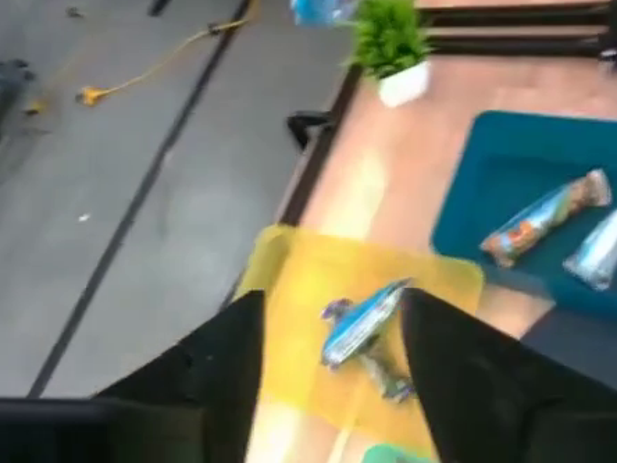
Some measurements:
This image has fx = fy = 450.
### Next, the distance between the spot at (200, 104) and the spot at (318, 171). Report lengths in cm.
174.0 cm

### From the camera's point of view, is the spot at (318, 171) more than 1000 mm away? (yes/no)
No

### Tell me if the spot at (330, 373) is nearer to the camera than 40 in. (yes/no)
Yes

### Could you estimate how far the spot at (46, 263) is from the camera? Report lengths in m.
2.045 m

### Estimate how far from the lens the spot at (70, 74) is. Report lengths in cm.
279.3 cm

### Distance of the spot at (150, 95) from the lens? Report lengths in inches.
93.8 in

